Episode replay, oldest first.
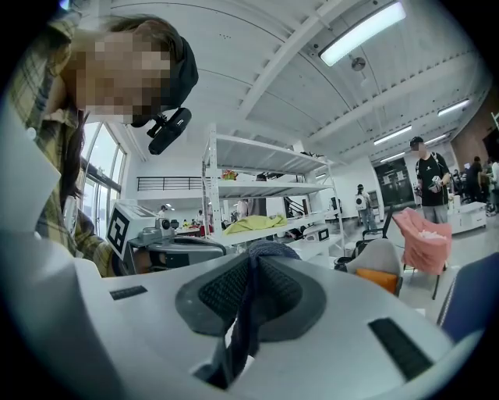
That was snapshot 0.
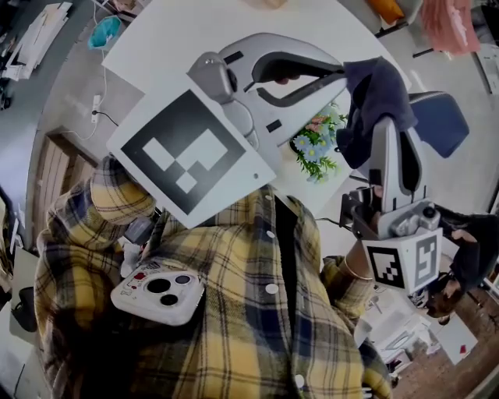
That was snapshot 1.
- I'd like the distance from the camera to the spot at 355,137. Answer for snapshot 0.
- 2.67 metres.
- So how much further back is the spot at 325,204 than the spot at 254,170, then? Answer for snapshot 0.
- 3.35 metres.
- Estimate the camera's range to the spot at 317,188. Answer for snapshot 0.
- 1.63 metres.
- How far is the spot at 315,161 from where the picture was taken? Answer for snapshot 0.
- 1.74 metres.
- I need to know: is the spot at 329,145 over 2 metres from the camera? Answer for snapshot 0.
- Yes.
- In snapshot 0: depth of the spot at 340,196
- 4.72 metres.
